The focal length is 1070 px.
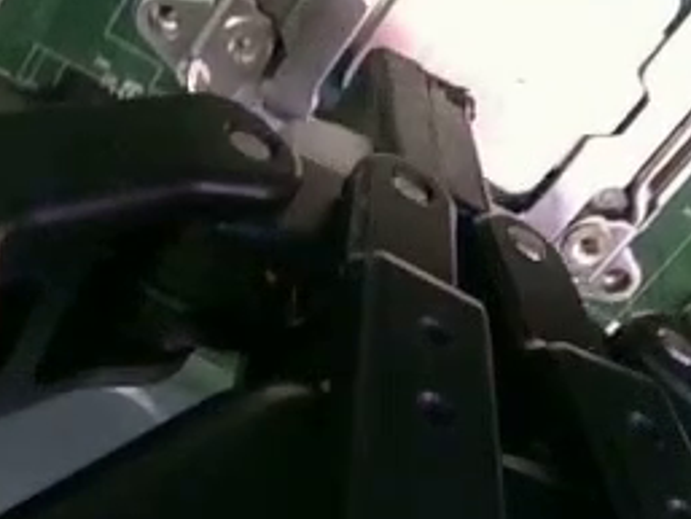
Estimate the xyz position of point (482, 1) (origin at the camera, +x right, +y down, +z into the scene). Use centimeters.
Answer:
(2.1, -4.0, 16.3)

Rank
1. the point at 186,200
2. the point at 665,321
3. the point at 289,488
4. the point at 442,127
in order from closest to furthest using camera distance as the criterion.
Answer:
the point at 289,488 → the point at 186,200 → the point at 665,321 → the point at 442,127

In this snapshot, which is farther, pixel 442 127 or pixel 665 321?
pixel 442 127

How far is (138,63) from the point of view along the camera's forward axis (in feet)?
0.58

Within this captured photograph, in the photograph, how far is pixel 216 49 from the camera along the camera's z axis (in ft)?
0.56

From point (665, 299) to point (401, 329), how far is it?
125 millimetres

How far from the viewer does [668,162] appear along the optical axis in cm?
18.3

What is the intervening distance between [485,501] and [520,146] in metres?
0.11

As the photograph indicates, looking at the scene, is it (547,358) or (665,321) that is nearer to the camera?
(547,358)

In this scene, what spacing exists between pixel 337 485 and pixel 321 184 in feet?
0.18

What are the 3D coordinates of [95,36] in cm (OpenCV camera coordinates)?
(-4.1, -3.7, 17.3)

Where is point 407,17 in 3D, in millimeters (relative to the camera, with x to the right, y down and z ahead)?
(10, -38, 164)

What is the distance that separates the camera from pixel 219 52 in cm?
17.0

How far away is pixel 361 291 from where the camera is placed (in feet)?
0.31

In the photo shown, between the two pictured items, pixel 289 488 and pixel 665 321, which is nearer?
pixel 289 488

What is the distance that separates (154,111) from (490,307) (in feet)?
0.14

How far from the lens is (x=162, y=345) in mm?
109

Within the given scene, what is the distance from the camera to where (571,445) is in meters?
0.09

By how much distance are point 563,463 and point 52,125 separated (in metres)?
0.06

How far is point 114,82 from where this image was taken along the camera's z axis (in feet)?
0.58

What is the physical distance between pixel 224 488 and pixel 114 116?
42 mm

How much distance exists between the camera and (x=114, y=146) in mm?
99

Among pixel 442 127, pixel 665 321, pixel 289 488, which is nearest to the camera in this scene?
pixel 289 488
